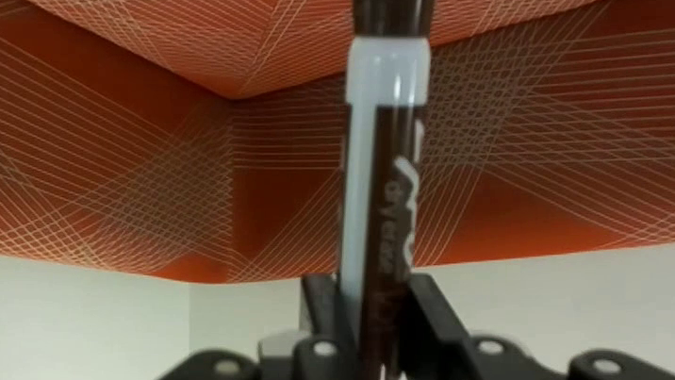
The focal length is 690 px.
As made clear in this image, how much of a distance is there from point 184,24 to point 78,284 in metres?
0.582

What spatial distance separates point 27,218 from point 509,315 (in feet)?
2.905

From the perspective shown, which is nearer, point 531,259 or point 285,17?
point 285,17

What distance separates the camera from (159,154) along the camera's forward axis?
1.152 m

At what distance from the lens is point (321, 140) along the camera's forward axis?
1.238 meters

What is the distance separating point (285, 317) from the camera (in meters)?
1.488

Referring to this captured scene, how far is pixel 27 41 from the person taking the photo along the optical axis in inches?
36.18

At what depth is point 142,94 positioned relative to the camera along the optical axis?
1115 mm

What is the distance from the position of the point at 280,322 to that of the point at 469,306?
399 millimetres

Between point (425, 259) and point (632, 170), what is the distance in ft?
1.068

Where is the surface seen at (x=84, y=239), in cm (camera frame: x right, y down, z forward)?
(-38.7, 7.5, 101.7)

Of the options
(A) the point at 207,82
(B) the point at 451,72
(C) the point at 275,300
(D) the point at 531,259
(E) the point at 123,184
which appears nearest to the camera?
(E) the point at 123,184

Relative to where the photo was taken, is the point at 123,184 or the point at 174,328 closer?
the point at 123,184

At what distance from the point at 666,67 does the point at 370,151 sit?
0.988m

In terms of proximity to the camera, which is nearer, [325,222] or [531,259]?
[325,222]

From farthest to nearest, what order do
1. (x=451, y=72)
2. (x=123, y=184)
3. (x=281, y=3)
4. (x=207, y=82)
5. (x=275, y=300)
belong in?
(x=275, y=300), (x=207, y=82), (x=451, y=72), (x=123, y=184), (x=281, y=3)

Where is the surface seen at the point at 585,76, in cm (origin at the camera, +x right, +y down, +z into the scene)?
(35.0, -15.9, 106.8)

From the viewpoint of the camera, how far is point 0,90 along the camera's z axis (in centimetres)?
88.3

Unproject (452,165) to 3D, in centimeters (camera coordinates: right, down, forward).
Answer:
(18.0, -3.7, 114.7)

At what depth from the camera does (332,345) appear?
128 mm

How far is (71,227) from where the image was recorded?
992 millimetres

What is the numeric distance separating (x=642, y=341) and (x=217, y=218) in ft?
2.521

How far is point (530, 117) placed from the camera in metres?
1.102
